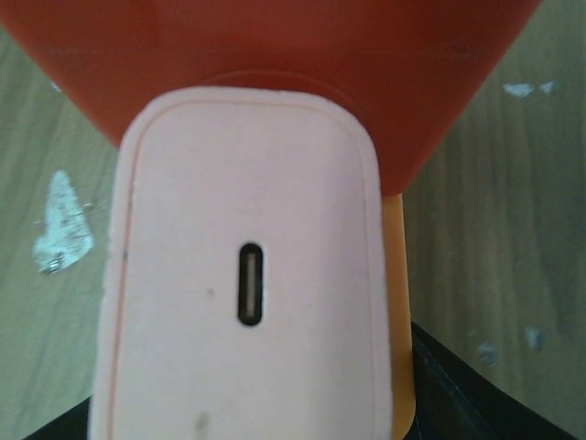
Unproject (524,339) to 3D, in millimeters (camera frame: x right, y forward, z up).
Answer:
(67, 103, -34)

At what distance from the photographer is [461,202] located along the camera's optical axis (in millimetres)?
115

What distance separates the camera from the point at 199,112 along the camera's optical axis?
0.197ft

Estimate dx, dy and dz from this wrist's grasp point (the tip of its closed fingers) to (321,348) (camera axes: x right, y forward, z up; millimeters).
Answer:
(4, -40, 13)

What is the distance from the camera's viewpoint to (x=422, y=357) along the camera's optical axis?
71mm

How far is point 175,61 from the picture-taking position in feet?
0.197

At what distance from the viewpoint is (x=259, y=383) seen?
53mm

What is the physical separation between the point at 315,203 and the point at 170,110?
0.094ft

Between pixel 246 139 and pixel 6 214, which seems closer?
pixel 246 139

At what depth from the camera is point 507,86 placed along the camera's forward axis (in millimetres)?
127

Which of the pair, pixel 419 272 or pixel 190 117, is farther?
pixel 419 272

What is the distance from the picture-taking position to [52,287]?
11.0cm

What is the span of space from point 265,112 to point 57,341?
0.096 m

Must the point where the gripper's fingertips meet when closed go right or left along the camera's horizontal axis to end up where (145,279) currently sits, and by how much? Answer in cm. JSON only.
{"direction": "left", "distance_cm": 2.3}

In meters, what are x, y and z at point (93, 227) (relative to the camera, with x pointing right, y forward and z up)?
(-0.065, 0.115, -0.002)

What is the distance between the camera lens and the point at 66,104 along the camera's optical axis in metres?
0.128

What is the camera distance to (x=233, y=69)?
6.1 cm

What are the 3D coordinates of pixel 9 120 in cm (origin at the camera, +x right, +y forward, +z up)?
(-10.2, 12.6, 3.6)

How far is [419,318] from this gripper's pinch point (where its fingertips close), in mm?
38

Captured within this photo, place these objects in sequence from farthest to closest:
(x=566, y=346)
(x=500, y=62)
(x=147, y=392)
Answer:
1. (x=500, y=62)
2. (x=566, y=346)
3. (x=147, y=392)

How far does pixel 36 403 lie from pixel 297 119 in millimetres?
109

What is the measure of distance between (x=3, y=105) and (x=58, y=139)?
2.7 centimetres

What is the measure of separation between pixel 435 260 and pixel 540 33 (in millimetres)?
98

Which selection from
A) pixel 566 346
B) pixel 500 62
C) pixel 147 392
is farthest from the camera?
pixel 500 62

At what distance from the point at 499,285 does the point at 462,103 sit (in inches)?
2.63

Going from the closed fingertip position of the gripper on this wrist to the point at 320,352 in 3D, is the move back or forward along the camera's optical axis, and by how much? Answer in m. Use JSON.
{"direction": "back", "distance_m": 0.041}

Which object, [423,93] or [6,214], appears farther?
[6,214]
